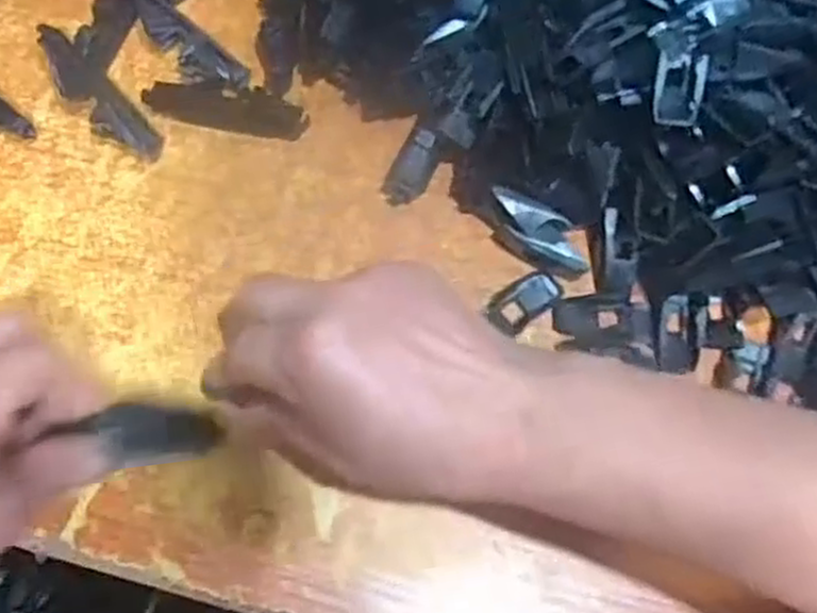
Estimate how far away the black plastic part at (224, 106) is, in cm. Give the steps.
Edges: (141, 91), (308, 121)
Real size ≈ 8.4 cm
Size in pixels = sqrt((308 - 141)^2 + (121 - 91)^2) = 170 px
Focal length ≈ 830 px
Depth = focal length * real size / size in pixels = 830 * 8.4 / 170 = 41.0 cm
